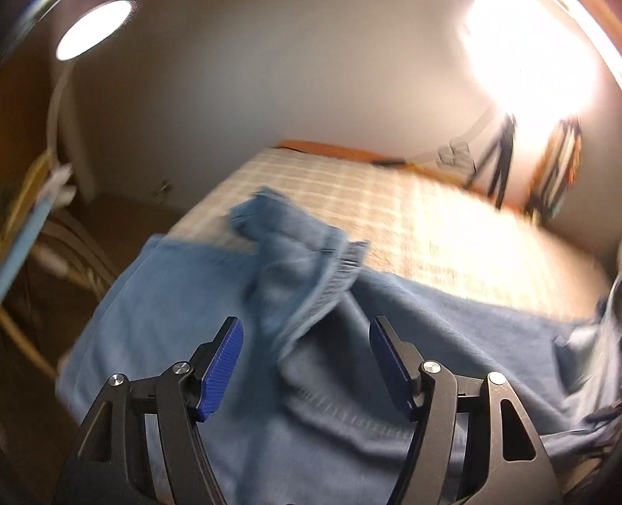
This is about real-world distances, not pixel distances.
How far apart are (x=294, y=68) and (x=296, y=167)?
0.260 m

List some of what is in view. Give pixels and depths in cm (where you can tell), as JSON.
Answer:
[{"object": "checked beige cover", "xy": [408, 209], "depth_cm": 32.8}, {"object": "round lamp", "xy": [93, 26]}]

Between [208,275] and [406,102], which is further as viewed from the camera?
[406,102]

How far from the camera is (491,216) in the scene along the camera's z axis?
34.5 centimetres

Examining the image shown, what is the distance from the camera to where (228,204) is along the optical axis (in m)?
0.316

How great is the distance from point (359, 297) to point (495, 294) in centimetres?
18.8

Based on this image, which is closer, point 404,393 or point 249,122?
point 404,393

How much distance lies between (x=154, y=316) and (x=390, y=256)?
25.0 cm

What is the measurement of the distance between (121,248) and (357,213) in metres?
0.847

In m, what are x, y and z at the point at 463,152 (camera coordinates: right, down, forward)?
(0.360, -0.243, 0.417)

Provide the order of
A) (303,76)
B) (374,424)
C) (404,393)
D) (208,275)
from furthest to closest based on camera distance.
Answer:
(303,76)
(208,275)
(374,424)
(404,393)

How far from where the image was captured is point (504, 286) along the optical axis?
23.0cm

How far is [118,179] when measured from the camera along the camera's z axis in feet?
2.662

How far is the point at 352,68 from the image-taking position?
1.231ft

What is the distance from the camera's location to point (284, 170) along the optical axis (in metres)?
0.397

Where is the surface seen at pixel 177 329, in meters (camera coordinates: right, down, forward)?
(-0.109, 0.060, 0.176)

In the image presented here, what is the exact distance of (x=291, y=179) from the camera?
0.371 m

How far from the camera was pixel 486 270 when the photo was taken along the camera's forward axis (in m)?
0.248
